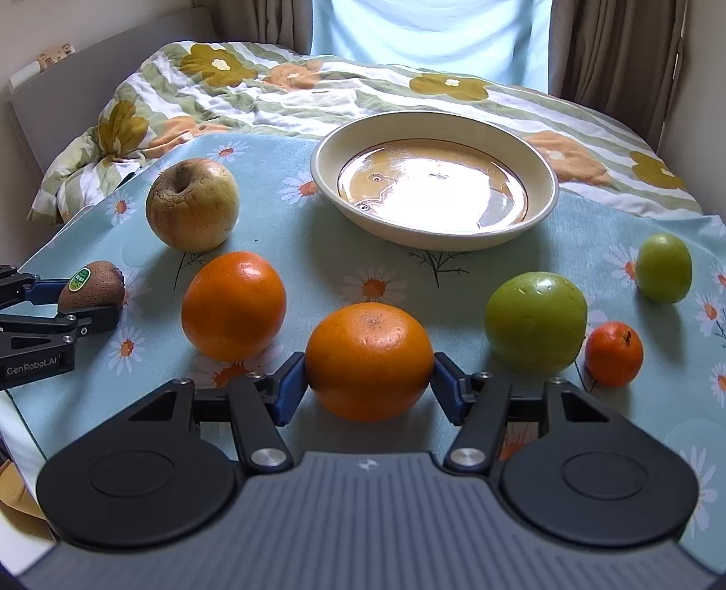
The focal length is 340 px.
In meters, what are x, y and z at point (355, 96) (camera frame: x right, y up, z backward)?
(-0.035, 0.539, -0.892)

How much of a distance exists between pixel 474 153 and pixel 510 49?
1.325 metres

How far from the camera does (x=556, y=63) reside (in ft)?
3.318

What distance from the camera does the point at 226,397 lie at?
8.6cm

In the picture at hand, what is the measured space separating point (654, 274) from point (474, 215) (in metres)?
0.148

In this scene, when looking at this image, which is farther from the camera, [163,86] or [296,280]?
[163,86]

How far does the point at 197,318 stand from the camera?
153mm

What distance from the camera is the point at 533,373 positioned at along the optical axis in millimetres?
153

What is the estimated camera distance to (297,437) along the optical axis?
15.2 cm

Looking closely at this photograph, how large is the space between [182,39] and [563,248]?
66.76 inches

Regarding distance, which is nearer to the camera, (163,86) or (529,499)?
(529,499)

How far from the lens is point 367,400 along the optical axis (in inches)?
4.63

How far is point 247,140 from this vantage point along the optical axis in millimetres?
363

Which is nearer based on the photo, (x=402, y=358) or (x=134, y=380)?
(x=402, y=358)

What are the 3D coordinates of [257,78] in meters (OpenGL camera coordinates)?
(-0.417, 0.770, -1.076)

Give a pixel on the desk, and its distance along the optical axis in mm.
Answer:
(318,254), 232 mm

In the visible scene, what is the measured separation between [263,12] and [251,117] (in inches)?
32.22

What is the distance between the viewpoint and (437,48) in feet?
4.060
